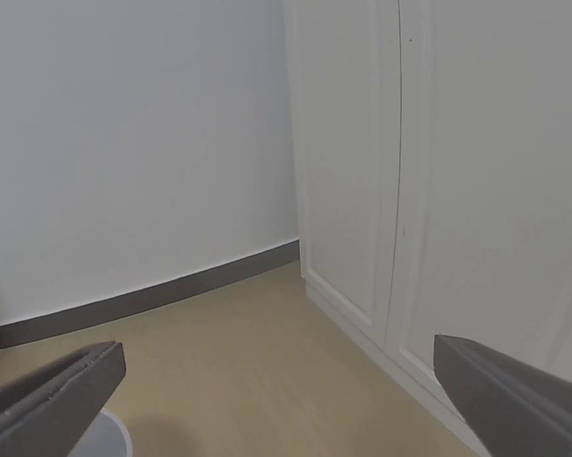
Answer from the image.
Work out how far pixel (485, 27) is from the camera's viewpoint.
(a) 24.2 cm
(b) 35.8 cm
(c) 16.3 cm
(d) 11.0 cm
(b) 35.8 cm
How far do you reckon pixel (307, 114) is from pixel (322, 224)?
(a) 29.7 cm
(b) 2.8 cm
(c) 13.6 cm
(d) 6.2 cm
(a) 29.7 cm
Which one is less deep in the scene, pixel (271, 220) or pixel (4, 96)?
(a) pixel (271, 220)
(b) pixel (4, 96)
(b) pixel (4, 96)
